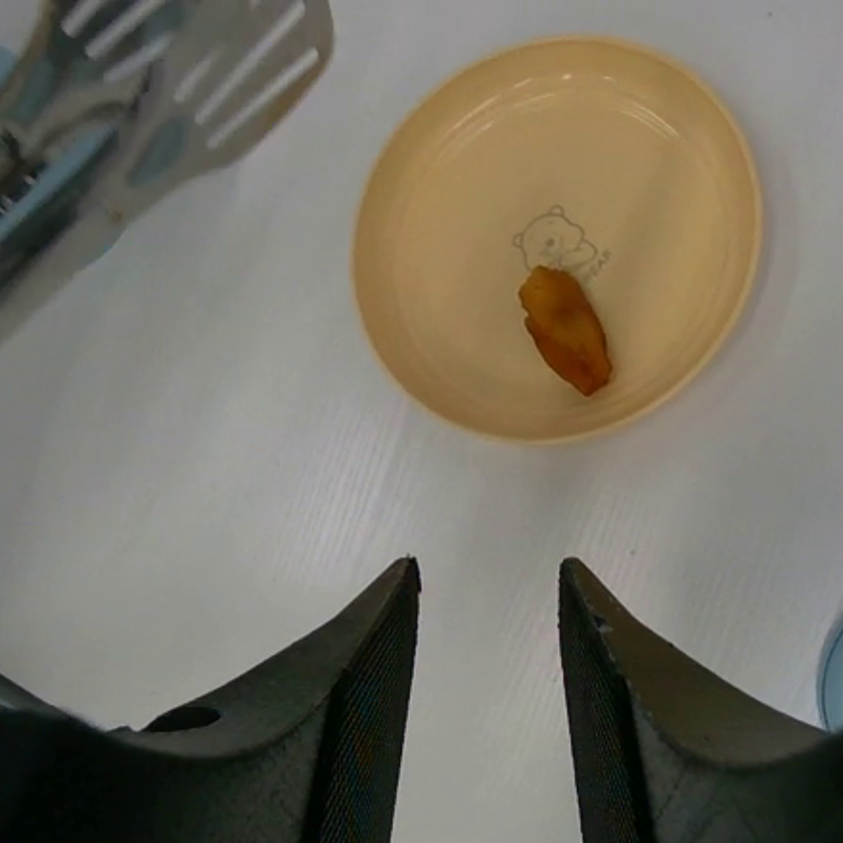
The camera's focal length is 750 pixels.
In this picture, how far from the camera is the orange plate? Answer in a sentence.

The camera is separated from the orange plate by 37.1 cm.

In this picture, how far from the camera is the food? Answer in a sentence.

The camera is separated from the food by 35.2 cm.

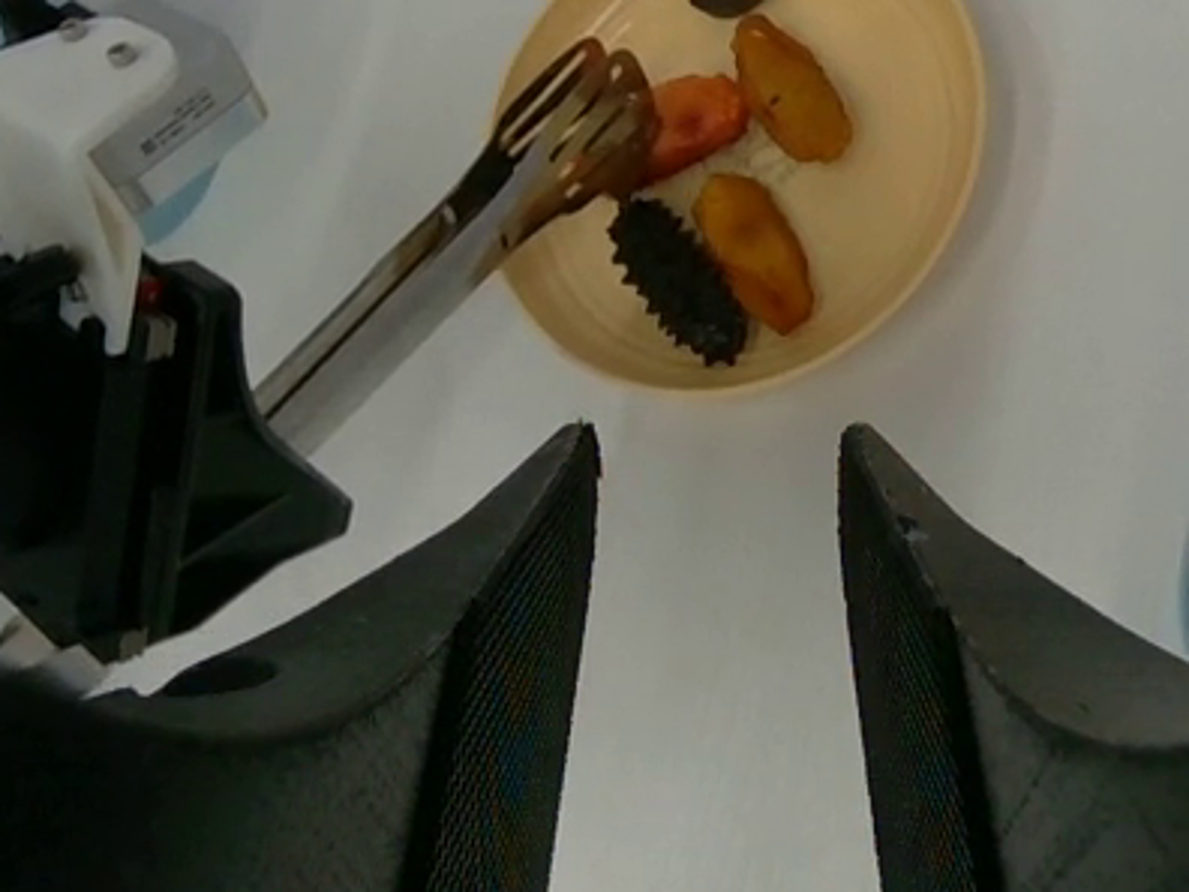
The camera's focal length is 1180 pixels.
In this picture, how far from the camera is the orange plate? Answer in a sentence.

The camera is separated from the orange plate by 44.5 cm.

In this picture, how far from the camera is the food located at <743, 223>? Answer in a sentence.

The camera is separated from the food located at <743, 223> by 42.5 cm.

